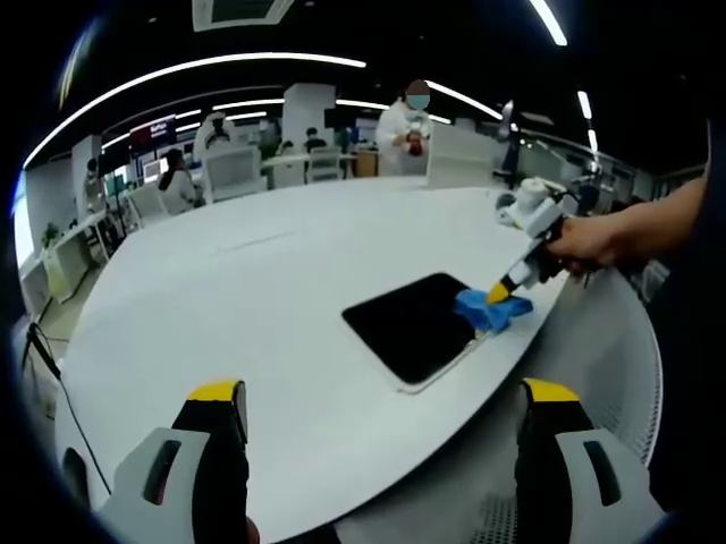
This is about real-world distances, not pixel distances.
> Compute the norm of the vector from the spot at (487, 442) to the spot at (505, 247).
approximately 55.7 centimetres
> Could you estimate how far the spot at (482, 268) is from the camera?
approximately 49.9 centimetres
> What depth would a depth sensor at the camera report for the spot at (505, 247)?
approximately 61.2 centimetres
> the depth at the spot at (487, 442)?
approximately 18.8 centimetres
